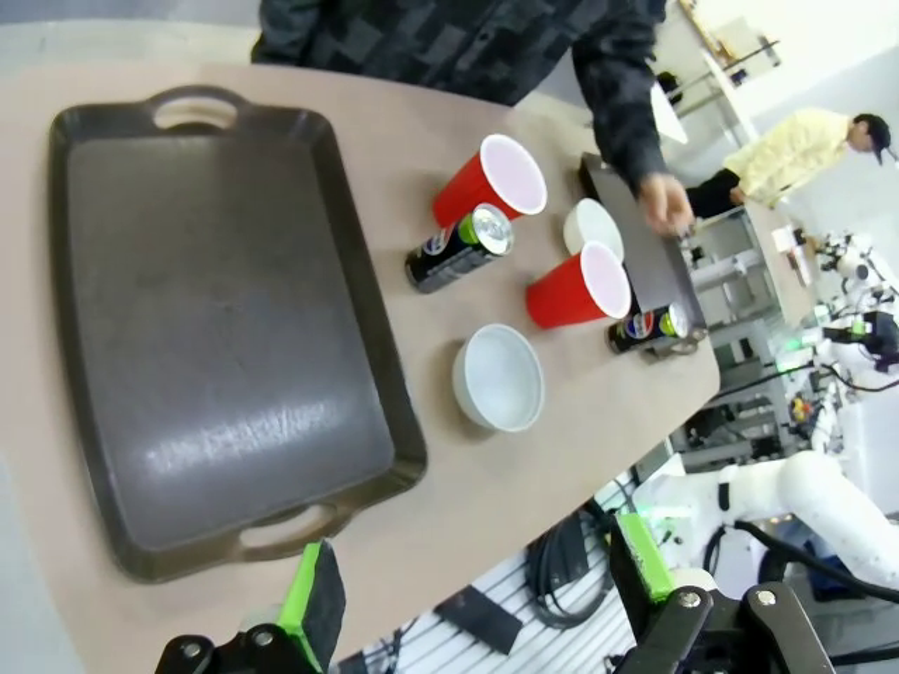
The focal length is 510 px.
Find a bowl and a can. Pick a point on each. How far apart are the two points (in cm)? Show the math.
Bowl: pixel (497, 372), depth ≈ 54.6 cm
Can: pixel (482, 238), depth ≈ 45.4 cm
Offset in the image plane ≈ 12.9 cm
Depth offset = 54.6 − 45.4 = 9.2 cm
Distance = √(offset in the image plane² + depth offset²) = √(12.9² + 9.2²) = 15.8 cm
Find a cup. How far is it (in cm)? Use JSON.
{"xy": [500, 176], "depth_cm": 52.1}
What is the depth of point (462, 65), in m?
0.649
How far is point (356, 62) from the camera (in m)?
0.614
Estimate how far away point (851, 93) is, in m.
2.811
